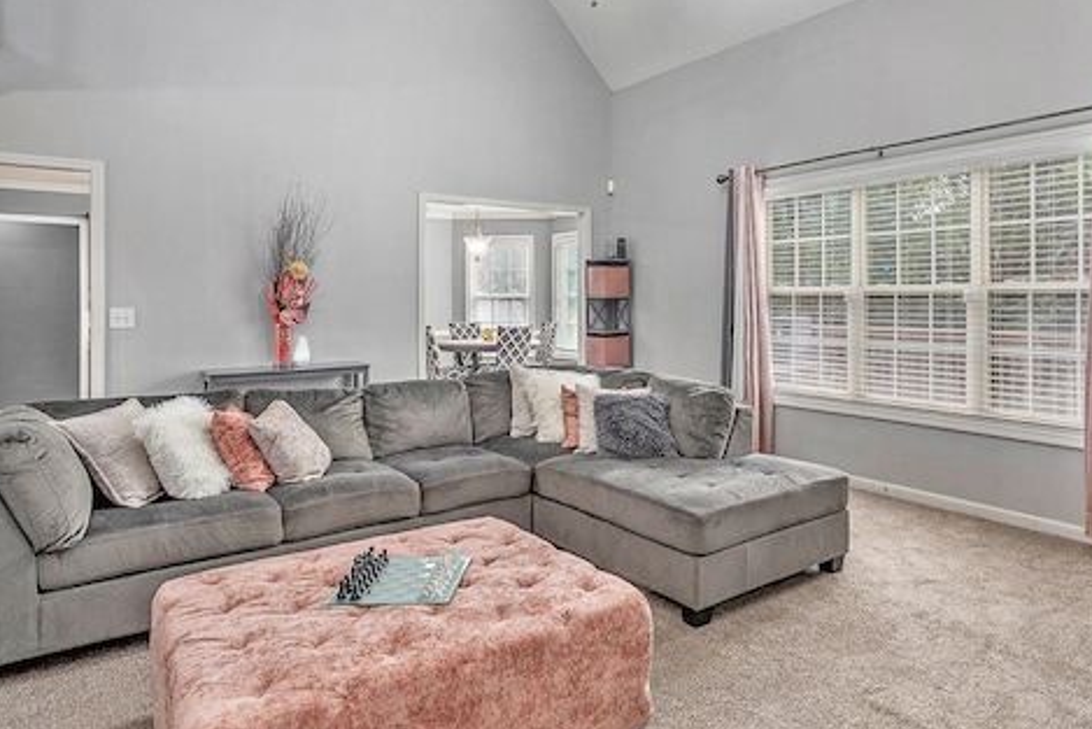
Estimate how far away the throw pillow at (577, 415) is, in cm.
413.7
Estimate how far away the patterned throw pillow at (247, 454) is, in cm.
328.9
